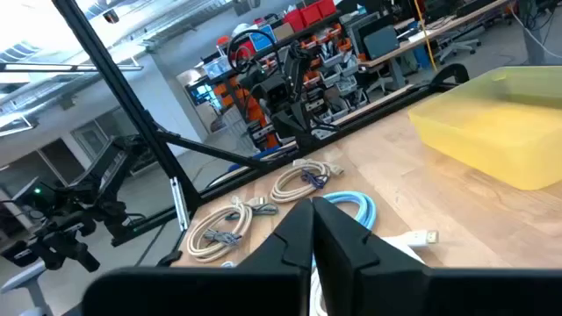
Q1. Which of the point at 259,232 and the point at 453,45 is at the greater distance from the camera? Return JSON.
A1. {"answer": "point at 453,45"}

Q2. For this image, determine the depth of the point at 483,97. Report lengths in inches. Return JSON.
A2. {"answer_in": 20.4}

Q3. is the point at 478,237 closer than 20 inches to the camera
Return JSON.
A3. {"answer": true}

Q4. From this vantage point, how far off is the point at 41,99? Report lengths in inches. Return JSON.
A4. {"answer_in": 188.9}

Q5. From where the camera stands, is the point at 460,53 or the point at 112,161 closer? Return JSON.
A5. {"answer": "point at 112,161"}

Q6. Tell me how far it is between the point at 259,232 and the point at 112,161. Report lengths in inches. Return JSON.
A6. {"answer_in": 21.3}

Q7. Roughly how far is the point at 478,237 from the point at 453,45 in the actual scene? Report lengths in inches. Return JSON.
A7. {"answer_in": 195.3}

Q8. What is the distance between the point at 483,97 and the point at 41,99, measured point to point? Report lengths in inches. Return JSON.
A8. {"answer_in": 246.1}

